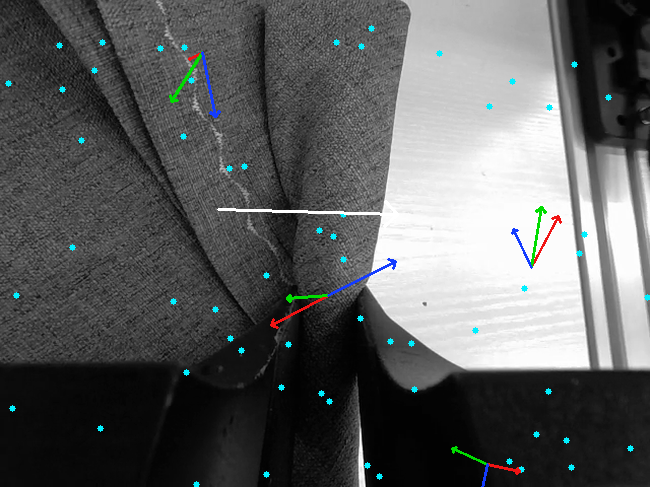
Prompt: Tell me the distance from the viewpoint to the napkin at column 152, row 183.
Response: The napkin at column 152, row 183 appears at a camera distance of 5.7 inches.

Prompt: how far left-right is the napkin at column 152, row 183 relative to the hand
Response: The lateral move that lines the hand up with the napkin at column 152, row 183 is 2.5 inches left.

